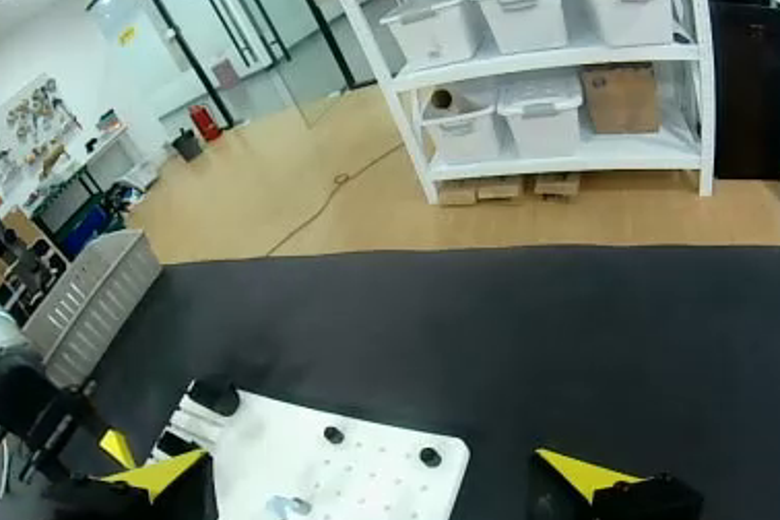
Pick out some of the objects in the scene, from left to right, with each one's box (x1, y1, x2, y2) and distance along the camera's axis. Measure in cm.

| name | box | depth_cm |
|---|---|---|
| grey plastic crate | [25, 231, 161, 388] | 52.1 |
| white storage shelf | [392, 29, 702, 91] | 107.2 |
| white plastic bin | [421, 103, 503, 165] | 151.9 |
| white storage shelf | [429, 111, 700, 182] | 126.7 |
| white plastic bin | [497, 72, 584, 159] | 132.2 |
| brown cardboard box | [582, 64, 660, 134] | 129.0 |

